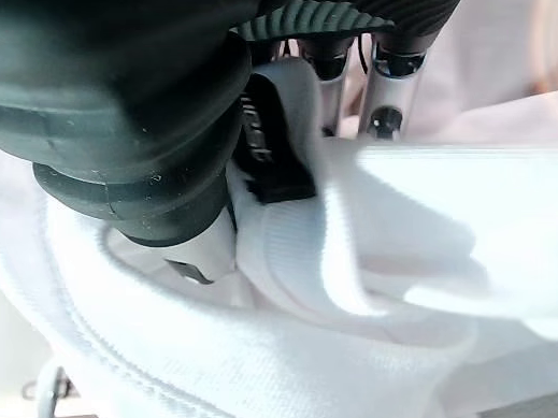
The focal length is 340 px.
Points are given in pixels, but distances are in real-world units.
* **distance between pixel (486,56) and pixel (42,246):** 0.177 m
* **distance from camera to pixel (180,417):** 0.075 m
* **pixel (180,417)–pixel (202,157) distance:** 0.060 m
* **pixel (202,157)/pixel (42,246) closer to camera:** pixel (202,157)
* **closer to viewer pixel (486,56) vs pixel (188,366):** pixel (188,366)
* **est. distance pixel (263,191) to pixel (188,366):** 0.044 m
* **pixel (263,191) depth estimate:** 0.073 m
